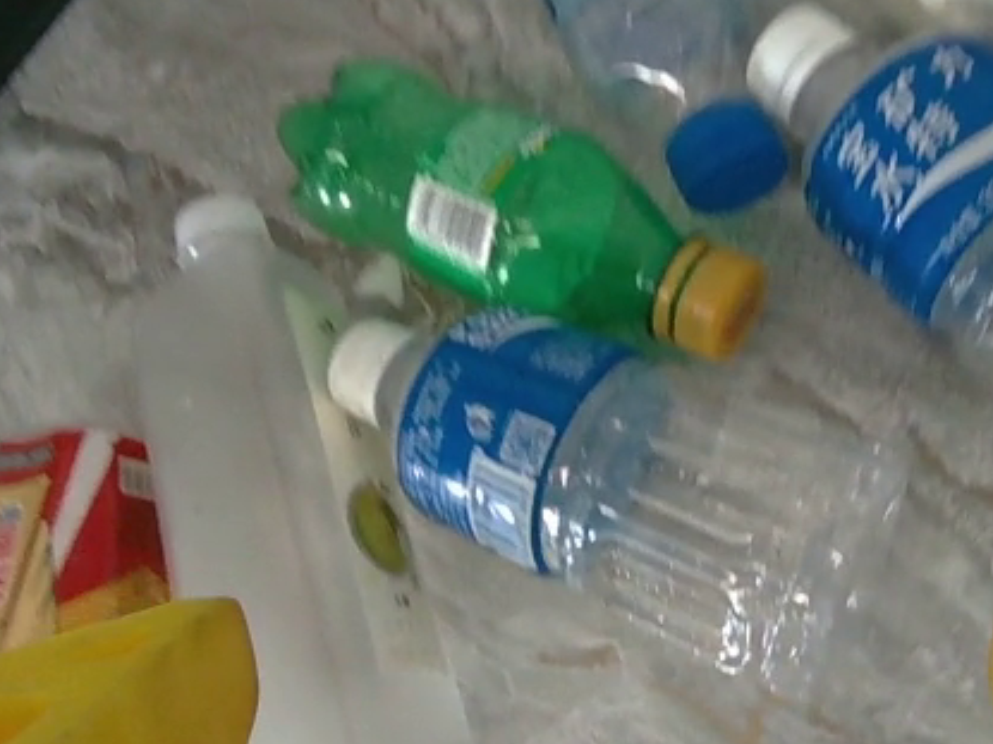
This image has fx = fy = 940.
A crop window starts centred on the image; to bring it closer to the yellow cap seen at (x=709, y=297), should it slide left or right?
Right
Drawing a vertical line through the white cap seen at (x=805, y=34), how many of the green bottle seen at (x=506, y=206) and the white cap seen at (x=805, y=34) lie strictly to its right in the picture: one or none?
None
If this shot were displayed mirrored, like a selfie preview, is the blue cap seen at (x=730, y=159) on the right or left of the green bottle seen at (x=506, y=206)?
Left
